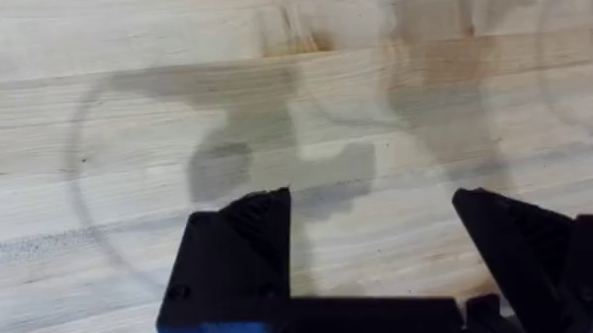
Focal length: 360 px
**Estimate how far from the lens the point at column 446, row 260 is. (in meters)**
around 0.445 meters

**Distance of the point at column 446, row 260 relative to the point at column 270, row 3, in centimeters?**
around 35.6 centimeters

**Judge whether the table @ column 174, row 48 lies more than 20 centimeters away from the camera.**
yes

